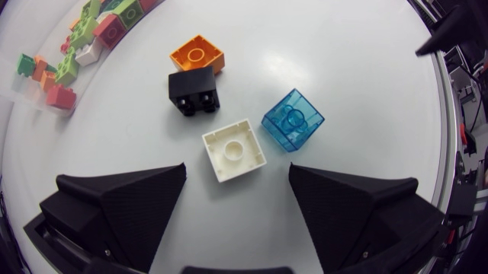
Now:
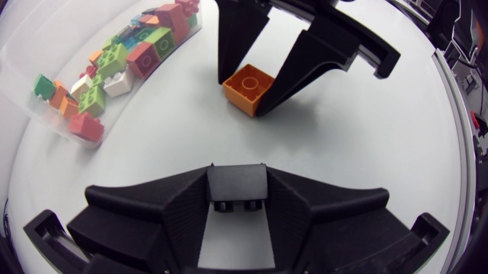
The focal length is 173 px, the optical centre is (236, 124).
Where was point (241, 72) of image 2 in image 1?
[189, 44]
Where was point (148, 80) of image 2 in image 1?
[114, 49]
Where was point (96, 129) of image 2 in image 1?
[69, 98]
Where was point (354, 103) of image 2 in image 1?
[313, 84]
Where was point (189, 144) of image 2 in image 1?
[139, 112]
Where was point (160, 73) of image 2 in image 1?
[126, 41]
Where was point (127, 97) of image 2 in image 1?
[96, 66]
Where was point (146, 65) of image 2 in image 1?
[112, 37]
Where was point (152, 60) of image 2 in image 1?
[117, 31]
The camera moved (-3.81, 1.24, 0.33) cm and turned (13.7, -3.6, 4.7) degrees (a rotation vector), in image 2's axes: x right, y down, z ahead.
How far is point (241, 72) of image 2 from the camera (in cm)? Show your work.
Same point in image 1: (189, 44)
Lens distortion: too large to triangulate
Estimated depth ≈ 14.1 cm
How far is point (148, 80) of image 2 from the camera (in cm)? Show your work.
Same point in image 1: (114, 49)
Lens distortion: too large to triangulate
Estimated depth ≈ 17.9 cm
